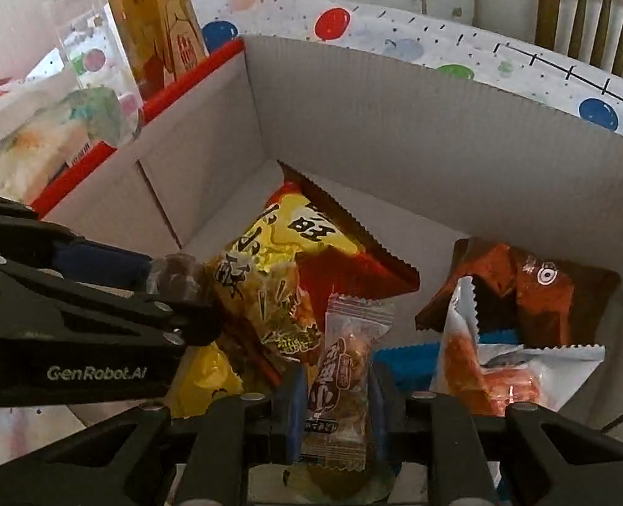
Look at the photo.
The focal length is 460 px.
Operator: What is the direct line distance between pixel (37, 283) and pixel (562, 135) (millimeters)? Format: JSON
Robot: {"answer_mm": 222}
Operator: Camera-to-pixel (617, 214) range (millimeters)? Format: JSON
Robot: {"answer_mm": 196}
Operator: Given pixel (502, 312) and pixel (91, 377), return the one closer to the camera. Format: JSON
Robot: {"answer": "pixel (91, 377)"}
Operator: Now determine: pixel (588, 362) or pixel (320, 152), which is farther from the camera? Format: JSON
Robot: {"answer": "pixel (320, 152)"}
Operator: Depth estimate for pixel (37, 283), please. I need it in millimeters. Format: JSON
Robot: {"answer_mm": 115}
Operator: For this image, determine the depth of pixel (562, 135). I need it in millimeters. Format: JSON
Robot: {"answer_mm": 193}
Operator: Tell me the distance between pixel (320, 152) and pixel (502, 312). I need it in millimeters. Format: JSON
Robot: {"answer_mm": 165}
